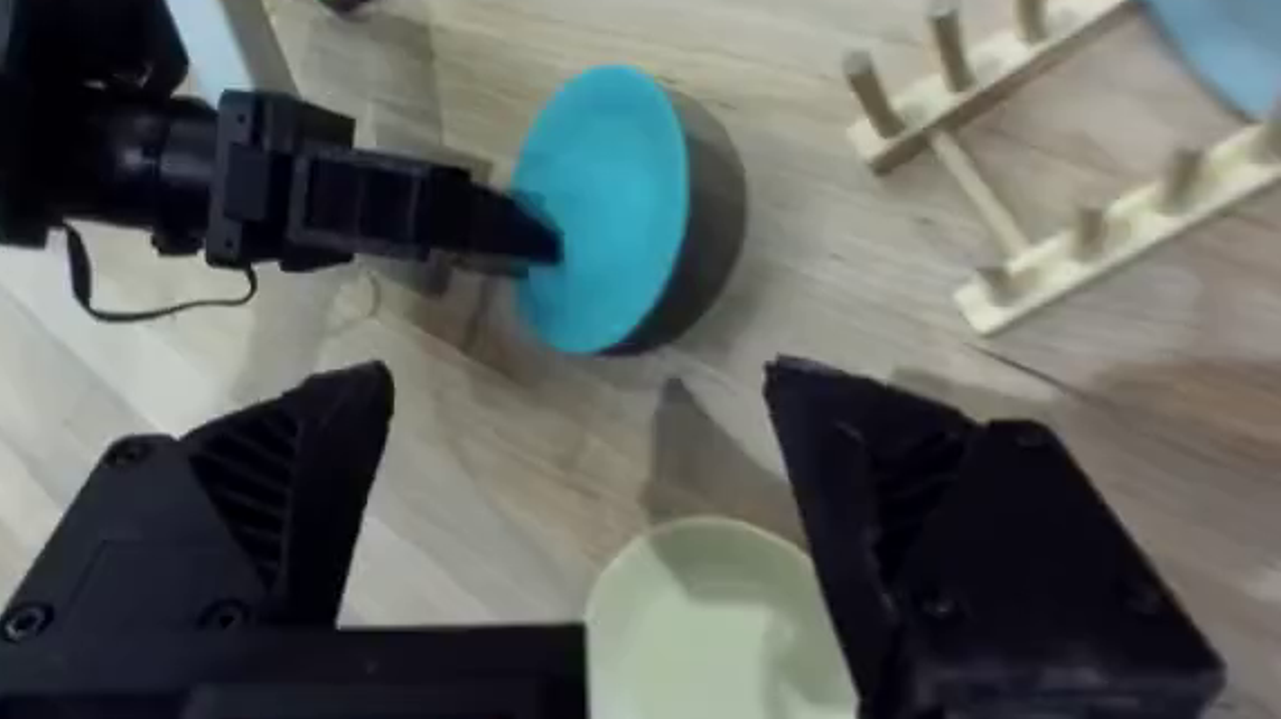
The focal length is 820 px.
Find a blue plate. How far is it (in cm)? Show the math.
Position in the image: (601, 173)
Edge pixels: (600, 68), (600, 350)
Span in the image = 350 − 68 = 282 px
True span ≈ 11.2 cm
Distance = focal length × true span / span in the image = 820 × 11.2 / 282 = 32.6 cm
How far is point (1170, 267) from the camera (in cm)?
24.7
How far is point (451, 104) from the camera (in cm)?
40.6
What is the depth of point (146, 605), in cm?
11.3
